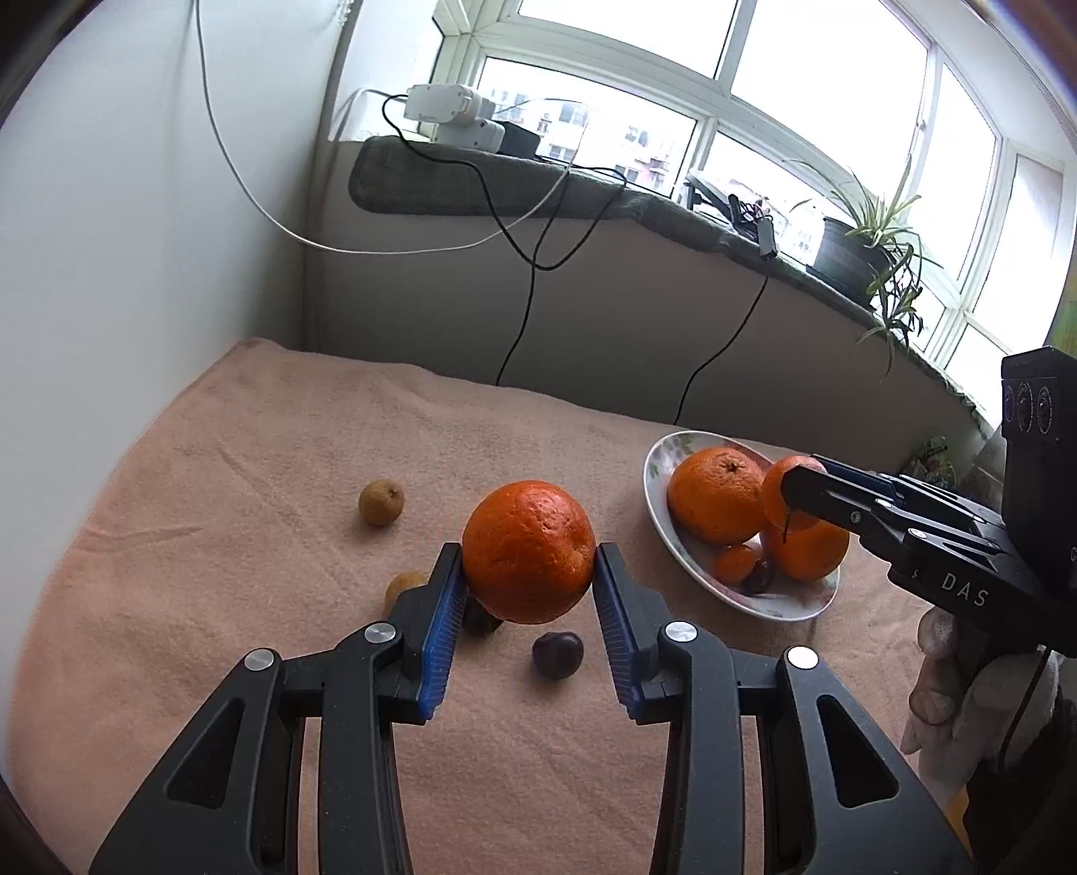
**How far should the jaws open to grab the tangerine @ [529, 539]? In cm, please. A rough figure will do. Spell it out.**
Four centimetres.

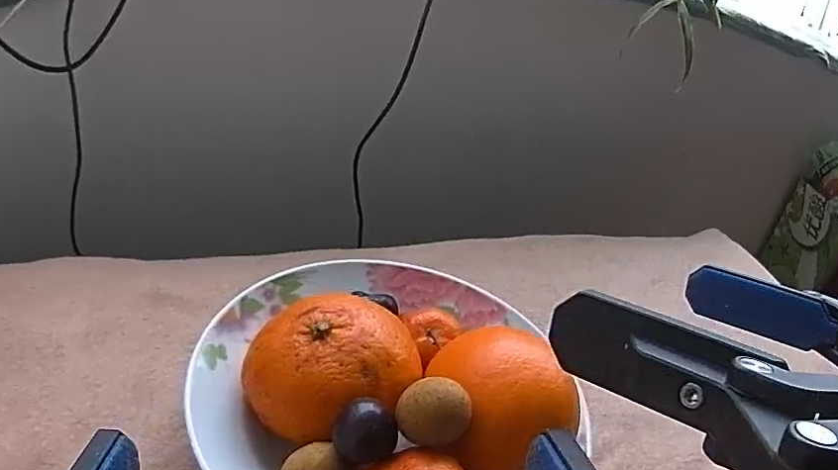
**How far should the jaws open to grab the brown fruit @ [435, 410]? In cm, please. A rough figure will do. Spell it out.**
Three centimetres.

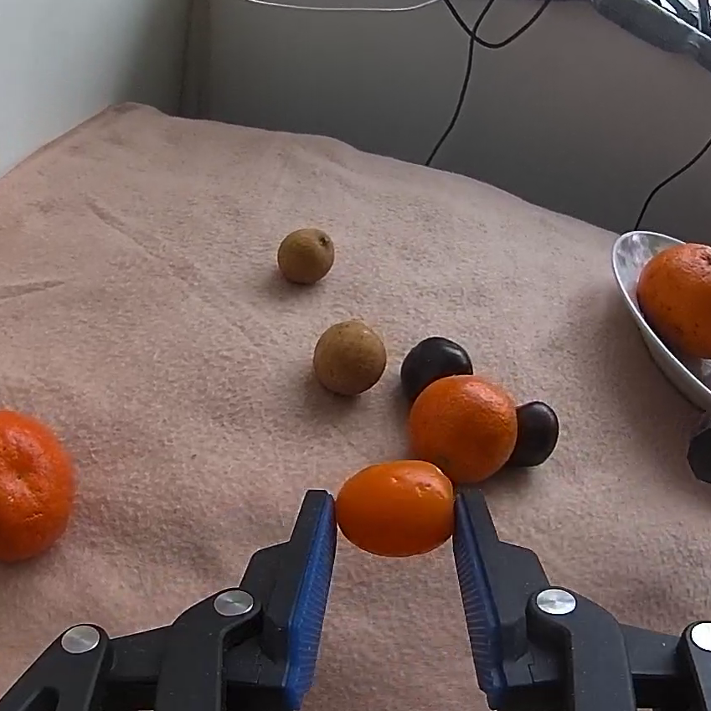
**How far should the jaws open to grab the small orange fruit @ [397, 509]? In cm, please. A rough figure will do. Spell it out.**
Three centimetres.

